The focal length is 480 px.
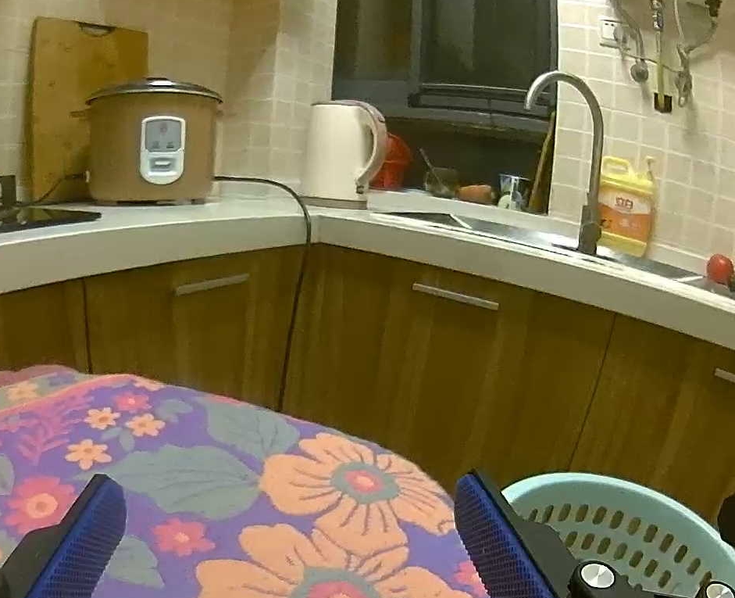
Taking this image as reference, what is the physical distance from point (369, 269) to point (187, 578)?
0.66 metres

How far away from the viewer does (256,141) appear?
1.28 meters

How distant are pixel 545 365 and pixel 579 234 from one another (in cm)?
44.4

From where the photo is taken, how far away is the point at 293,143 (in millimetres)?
1326

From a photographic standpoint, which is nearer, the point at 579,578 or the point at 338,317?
the point at 579,578

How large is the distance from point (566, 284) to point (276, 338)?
0.48m

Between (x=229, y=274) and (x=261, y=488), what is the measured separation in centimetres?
47.3

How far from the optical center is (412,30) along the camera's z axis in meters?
1.32

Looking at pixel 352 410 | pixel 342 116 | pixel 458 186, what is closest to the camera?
pixel 352 410

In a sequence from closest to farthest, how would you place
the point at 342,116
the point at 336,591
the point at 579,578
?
the point at 579,578, the point at 336,591, the point at 342,116

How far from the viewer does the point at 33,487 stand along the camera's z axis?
0.21m

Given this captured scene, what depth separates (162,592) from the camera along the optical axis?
170mm

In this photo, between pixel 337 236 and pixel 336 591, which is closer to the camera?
pixel 336 591

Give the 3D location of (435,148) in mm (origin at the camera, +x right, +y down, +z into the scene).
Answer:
(208, -442, 1361)

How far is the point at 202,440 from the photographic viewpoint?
0.954 ft

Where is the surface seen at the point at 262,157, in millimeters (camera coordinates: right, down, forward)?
(-279, -398, 1278)

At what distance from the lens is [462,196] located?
132.4 centimetres

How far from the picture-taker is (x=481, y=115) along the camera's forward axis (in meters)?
1.27

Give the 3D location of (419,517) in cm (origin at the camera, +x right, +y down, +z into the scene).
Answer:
(3.2, 11.9, 24.7)

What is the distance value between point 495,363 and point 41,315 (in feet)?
2.08

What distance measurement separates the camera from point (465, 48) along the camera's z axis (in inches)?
50.18

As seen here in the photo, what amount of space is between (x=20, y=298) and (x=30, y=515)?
30.1 centimetres
